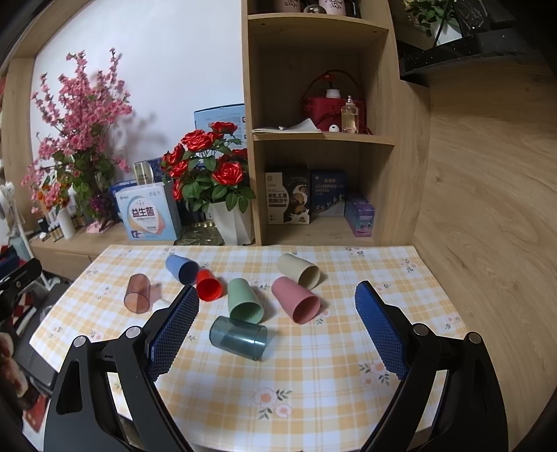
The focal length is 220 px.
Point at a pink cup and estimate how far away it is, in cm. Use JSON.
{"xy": [295, 304], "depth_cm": 39.6}
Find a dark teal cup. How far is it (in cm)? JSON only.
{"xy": [238, 337], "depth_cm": 33.3}
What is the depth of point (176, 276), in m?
0.513
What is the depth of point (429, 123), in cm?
46.3
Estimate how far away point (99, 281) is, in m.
0.530
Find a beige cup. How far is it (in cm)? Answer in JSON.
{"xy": [299, 270], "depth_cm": 48.5}
